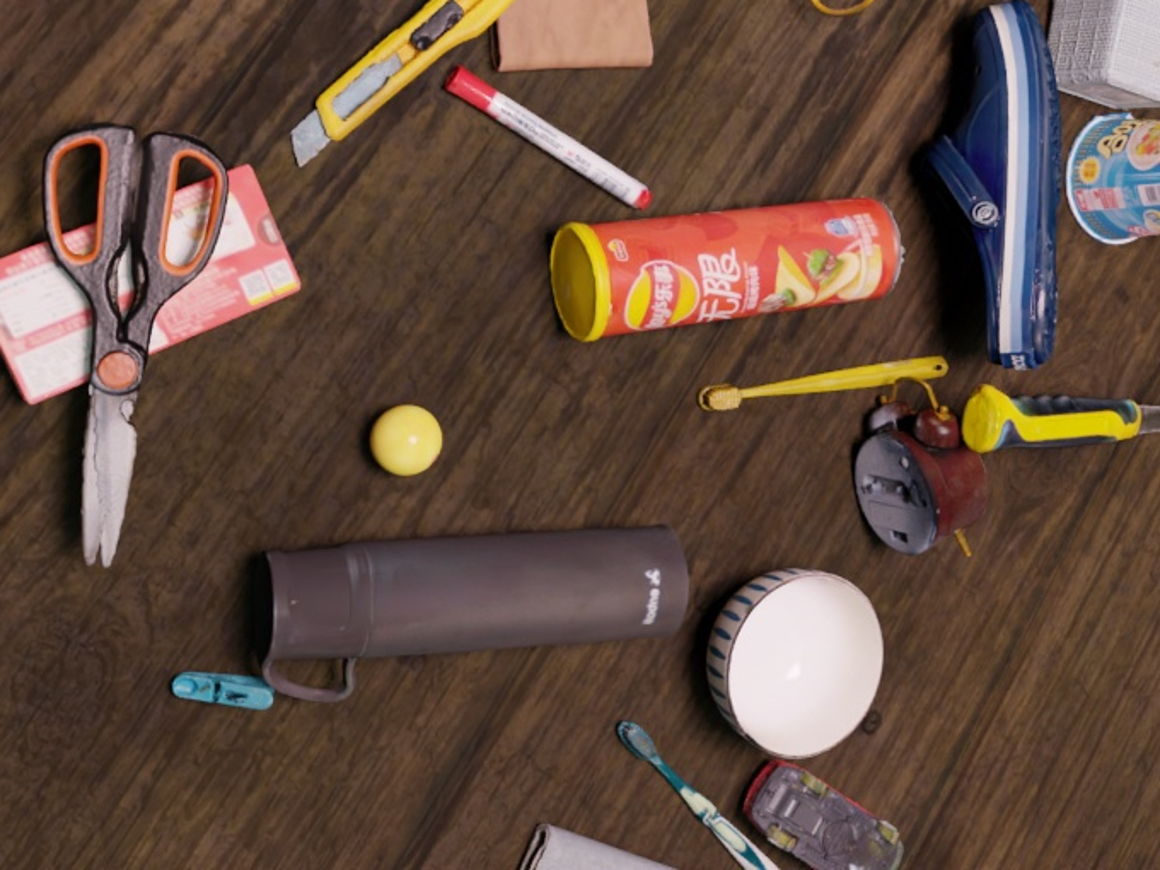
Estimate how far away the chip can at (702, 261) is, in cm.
97.5
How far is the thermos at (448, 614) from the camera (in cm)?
90.8
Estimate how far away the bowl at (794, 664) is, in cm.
100.1
